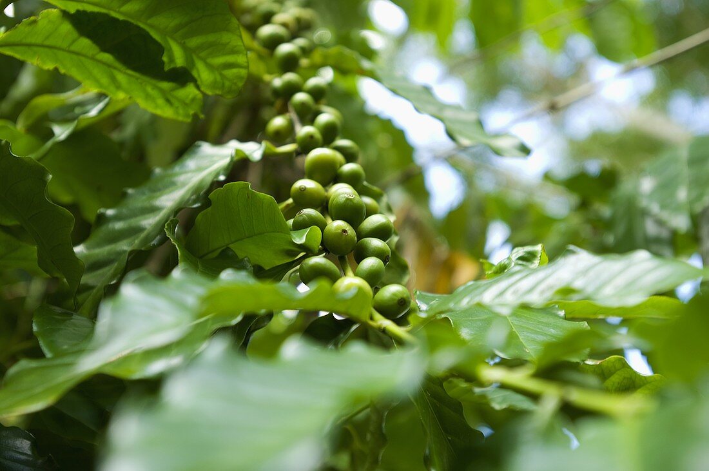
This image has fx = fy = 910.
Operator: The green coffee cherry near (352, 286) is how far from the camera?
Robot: about 32.5 centimeters
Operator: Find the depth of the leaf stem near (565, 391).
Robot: about 25.7 centimeters
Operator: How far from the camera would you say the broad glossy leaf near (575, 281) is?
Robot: about 29.9 centimeters
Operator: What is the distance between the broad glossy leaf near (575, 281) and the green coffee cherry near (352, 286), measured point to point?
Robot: about 7.8 centimeters
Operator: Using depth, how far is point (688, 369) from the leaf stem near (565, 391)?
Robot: about 3.3 centimeters
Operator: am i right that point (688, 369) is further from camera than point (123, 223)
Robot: no
